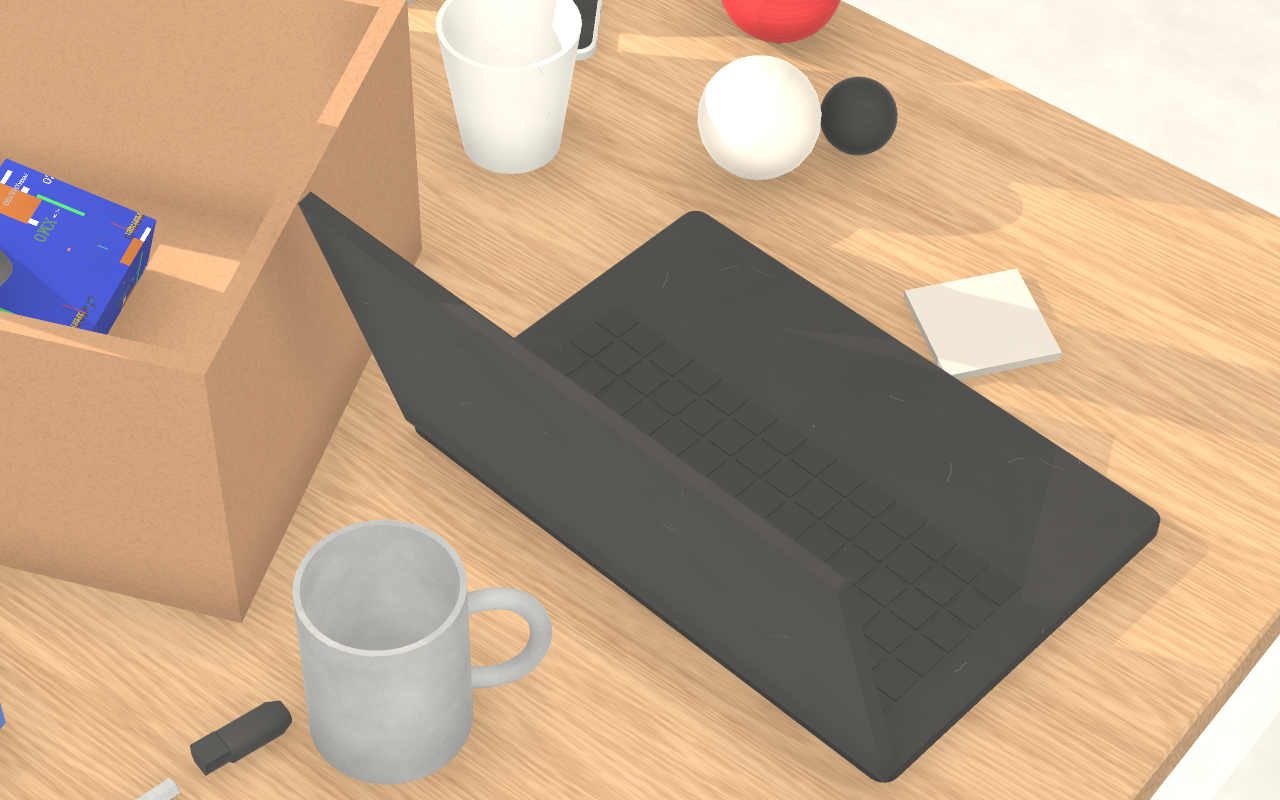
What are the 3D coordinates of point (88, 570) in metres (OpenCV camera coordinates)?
(-0.258, 0.080, 1.260)

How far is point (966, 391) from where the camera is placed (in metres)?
1.347

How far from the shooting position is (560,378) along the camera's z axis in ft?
3.616

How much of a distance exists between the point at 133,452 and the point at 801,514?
0.320 meters

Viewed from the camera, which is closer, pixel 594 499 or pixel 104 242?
pixel 594 499

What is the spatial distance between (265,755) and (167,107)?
36.6 centimetres

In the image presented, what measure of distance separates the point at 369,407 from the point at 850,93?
31.9cm

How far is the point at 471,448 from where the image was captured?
4.199 feet

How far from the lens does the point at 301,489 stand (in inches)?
51.36

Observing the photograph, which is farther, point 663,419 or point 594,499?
point 663,419

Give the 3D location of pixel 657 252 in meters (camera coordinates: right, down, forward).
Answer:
(0.009, -0.077, 1.410)

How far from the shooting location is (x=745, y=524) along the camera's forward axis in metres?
1.053

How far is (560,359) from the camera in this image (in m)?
1.356

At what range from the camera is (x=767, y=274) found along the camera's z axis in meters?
1.401

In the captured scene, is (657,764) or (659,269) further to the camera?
(659,269)

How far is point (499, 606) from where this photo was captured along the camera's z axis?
1166 mm

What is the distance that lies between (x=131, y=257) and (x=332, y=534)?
260 millimetres
